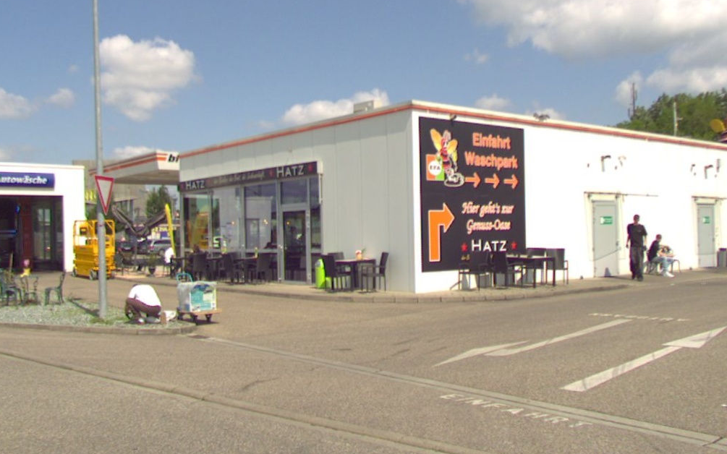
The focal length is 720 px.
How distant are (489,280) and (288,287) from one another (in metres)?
5.42

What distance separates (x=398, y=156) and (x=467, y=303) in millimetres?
3853

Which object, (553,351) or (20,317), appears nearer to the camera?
(553,351)

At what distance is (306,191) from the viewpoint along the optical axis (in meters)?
19.9

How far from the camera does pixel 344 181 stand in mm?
18747

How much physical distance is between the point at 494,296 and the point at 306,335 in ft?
20.0

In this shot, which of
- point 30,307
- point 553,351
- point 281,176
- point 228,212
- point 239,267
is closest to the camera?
point 553,351

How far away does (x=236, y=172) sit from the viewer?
2289 centimetres

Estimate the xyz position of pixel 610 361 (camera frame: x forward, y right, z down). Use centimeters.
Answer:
(865, 290, 155)

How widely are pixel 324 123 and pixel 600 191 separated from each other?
8.08 m

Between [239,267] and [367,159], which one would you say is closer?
[367,159]

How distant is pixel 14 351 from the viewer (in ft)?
33.2

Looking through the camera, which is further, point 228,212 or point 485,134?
point 228,212

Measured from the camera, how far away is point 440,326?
40.1 ft

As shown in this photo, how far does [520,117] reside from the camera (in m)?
19.5

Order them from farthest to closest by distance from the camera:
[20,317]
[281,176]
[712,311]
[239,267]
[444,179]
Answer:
1. [239,267]
2. [281,176]
3. [444,179]
4. [20,317]
5. [712,311]

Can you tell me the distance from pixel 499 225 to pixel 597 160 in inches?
198

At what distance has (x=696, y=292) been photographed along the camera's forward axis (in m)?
17.0

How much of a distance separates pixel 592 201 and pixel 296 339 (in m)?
13.1

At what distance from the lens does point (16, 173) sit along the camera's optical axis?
94.0ft

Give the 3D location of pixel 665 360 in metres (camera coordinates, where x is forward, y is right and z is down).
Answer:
(8.59, 3.52, 1.51)

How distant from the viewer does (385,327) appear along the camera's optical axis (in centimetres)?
1249

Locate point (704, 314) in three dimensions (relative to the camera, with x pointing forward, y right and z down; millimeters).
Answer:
(12512, 5753, 1430)
